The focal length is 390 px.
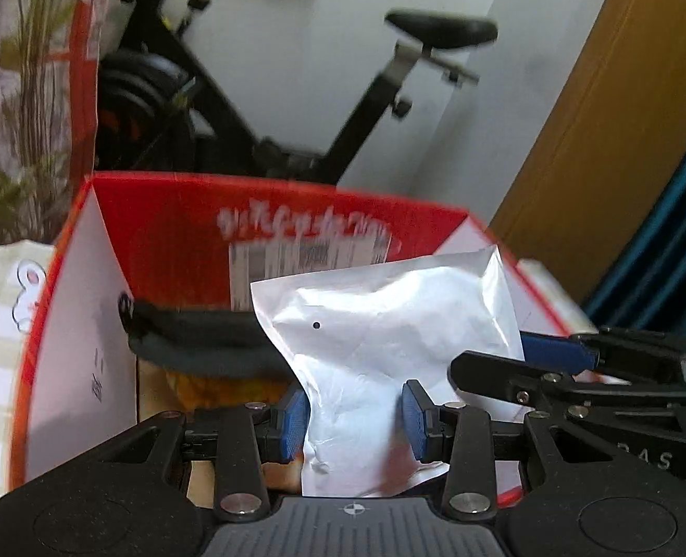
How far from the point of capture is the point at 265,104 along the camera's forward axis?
1.068 metres

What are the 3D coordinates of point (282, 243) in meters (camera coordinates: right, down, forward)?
(-0.046, -0.026, 0.292)

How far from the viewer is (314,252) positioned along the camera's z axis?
306 mm

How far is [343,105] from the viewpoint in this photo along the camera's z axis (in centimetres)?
108.7

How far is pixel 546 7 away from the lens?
0.646 m

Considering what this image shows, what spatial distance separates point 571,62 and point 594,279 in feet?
1.529

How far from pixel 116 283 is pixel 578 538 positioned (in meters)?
0.275

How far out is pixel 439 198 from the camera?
1.059 meters

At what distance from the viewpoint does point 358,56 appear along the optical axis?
995 mm

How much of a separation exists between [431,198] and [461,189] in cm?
17.9

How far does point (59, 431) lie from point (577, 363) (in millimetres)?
243

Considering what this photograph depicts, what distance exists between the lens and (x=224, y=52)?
95.6cm

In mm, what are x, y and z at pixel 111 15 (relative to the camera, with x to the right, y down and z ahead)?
(-544, -620, 630)

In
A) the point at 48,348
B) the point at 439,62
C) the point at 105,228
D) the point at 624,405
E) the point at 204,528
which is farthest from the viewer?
the point at 439,62

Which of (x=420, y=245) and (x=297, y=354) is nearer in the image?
(x=297, y=354)

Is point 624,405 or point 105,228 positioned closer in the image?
point 624,405

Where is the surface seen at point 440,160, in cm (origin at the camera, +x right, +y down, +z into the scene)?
(28.2, -34.8, 108.2)

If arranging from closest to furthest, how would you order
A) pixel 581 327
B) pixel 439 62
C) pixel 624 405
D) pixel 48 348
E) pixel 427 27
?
pixel 624 405 < pixel 48 348 < pixel 581 327 < pixel 427 27 < pixel 439 62

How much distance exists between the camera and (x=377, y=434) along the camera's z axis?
0.481 ft

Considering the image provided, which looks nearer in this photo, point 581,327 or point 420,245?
point 420,245

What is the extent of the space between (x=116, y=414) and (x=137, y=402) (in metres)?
0.044

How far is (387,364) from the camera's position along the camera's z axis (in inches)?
6.25

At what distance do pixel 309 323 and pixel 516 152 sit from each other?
0.729 metres
